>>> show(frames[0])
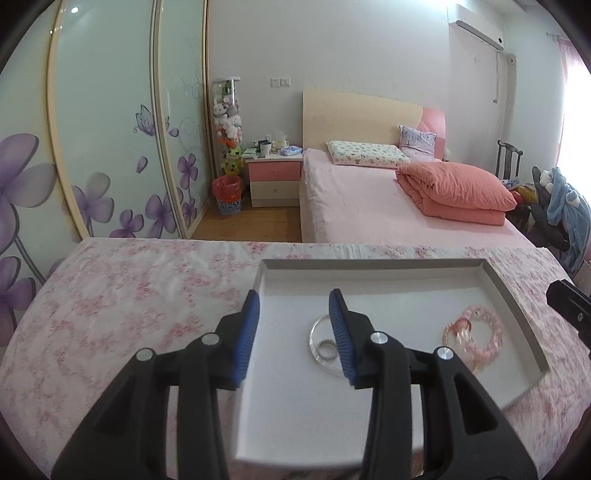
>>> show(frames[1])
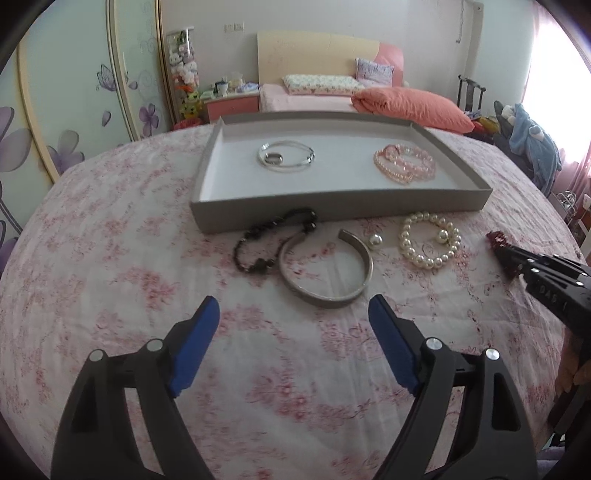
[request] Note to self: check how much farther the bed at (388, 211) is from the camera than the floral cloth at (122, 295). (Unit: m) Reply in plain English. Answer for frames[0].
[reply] The gap is 0.846 meters.
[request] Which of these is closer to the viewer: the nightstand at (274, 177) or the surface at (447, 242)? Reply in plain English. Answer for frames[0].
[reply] the surface at (447, 242)
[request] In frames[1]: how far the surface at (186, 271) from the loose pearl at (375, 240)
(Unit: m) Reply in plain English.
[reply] That's roughly 0.148 meters.
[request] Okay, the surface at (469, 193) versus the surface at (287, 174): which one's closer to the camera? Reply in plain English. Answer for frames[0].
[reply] The surface at (469, 193) is closest.
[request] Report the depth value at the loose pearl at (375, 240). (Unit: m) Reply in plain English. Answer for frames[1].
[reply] Maybe 0.171 meters.
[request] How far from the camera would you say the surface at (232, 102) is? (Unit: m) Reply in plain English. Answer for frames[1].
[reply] 1.579 meters.
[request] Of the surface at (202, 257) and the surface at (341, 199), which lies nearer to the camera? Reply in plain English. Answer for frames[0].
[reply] Should be the surface at (202, 257).
